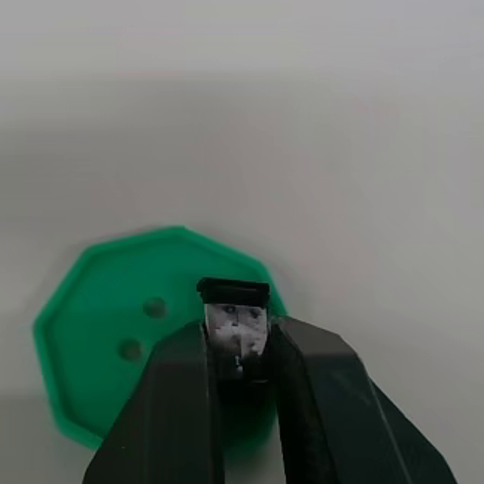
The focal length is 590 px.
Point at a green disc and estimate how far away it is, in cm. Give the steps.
Position in the image: (127, 294)
Endpoints: (44, 381), (232, 248)
Size in pixels = sqrt((232 - 44)^2 + (381 - 248)^2) = 230 px
Actual size: about 4.5 cm
Distance from the camera = focal length * actual size / size in pixels = 590 * 4.5 / 230 = 11.5 cm
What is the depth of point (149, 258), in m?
0.119
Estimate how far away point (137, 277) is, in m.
0.117
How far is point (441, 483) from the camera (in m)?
0.063
